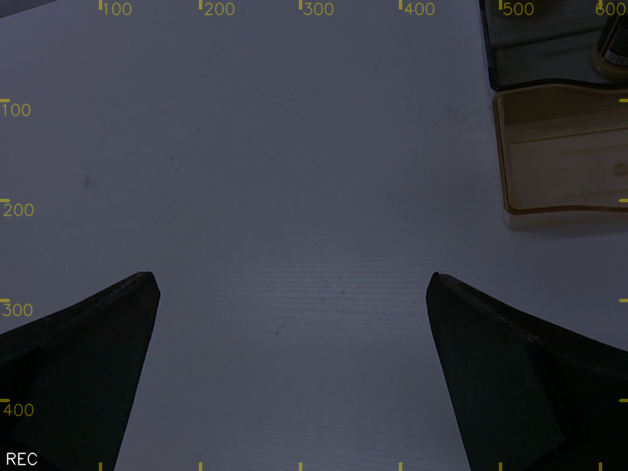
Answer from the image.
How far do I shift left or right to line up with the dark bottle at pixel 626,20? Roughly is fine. right: 196 mm
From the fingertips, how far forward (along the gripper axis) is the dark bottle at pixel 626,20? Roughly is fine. 178 mm
